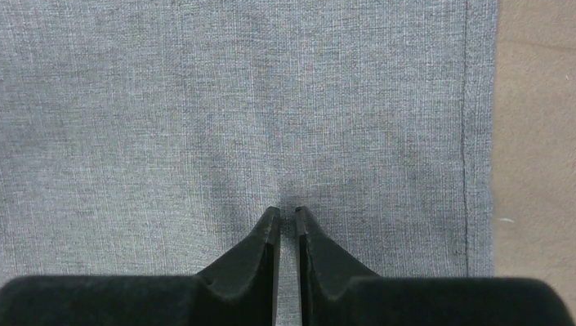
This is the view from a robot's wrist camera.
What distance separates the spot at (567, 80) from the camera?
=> Estimated at 135 millimetres.
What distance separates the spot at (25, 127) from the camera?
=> Estimated at 167 millimetres.
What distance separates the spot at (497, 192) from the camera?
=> Estimated at 141 millimetres.
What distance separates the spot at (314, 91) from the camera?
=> Estimated at 147 millimetres.
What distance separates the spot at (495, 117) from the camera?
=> Estimated at 139 millimetres.
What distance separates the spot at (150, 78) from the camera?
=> Estimated at 157 millimetres.
